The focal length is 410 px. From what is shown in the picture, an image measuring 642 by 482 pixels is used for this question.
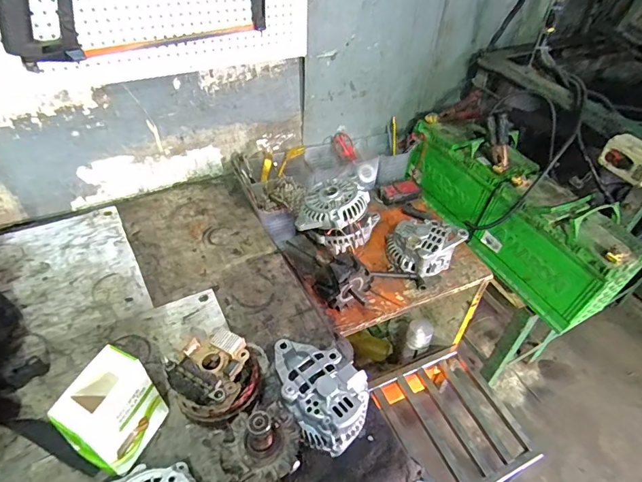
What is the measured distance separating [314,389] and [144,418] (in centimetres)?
21.2

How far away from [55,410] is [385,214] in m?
0.758

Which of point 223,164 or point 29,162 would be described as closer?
point 29,162

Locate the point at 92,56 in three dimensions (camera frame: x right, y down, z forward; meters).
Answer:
(-0.371, -0.301, 0.704)

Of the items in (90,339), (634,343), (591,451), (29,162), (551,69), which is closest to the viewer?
(90,339)

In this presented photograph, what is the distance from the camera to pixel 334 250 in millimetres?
882

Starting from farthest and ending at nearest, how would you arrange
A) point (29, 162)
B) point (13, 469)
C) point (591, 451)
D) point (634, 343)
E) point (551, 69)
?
point (634, 343) → point (591, 451) → point (551, 69) → point (29, 162) → point (13, 469)

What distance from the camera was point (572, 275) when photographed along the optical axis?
816mm

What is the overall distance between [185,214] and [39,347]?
1.126ft

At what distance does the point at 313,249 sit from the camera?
922 millimetres

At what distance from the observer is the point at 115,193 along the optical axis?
2.987ft

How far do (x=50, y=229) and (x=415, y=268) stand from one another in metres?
0.716

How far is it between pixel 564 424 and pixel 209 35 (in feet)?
4.327

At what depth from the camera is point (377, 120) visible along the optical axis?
3.594ft

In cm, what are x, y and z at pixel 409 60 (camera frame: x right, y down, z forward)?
(22.5, -45.4, 103.2)

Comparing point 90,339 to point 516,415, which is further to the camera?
point 516,415

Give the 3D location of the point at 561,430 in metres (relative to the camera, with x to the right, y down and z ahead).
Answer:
(0.677, 0.533, 1.127)

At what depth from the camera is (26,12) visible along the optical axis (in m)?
0.600

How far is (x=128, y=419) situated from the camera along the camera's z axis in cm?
50.1

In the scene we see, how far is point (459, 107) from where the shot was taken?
1.071 m

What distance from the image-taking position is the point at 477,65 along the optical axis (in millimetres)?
1104

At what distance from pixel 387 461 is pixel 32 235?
737 mm

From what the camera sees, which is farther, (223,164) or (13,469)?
(223,164)
